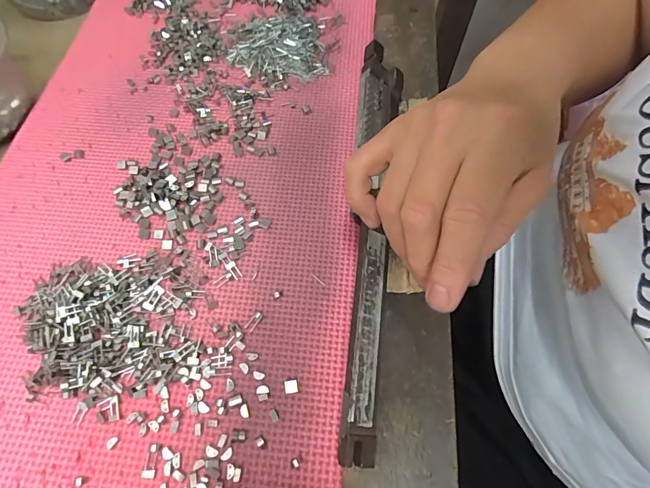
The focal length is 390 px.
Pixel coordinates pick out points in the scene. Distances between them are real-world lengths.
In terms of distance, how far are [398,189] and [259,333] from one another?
116mm

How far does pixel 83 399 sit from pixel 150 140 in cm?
18.6

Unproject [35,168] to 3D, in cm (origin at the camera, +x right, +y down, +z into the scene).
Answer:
(-21.5, -5.6, 28.6)

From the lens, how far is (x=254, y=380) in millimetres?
213

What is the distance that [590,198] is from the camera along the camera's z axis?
0.760 feet

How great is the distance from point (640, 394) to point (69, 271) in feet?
1.08

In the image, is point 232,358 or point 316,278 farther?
point 316,278

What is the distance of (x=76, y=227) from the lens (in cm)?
26.2

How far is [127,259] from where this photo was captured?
248mm

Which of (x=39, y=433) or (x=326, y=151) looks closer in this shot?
(x=39, y=433)

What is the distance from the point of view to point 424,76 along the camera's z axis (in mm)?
347

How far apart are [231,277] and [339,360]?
0.275 ft

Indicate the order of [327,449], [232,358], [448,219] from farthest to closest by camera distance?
[232,358]
[327,449]
[448,219]

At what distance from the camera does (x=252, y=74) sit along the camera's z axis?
1.074 ft

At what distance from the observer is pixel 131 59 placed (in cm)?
33.9

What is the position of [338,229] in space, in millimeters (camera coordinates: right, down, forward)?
(9, -10, 259)

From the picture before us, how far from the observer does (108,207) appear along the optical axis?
0.883ft

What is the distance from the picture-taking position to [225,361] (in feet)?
0.71

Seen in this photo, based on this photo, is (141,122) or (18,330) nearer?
(18,330)

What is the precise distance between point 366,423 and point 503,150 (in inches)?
5.91

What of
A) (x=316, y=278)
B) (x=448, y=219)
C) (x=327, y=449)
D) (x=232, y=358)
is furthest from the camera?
(x=316, y=278)

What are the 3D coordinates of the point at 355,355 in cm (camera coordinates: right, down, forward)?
(1.7, 6.1, 21.2)

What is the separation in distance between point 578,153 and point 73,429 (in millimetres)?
339
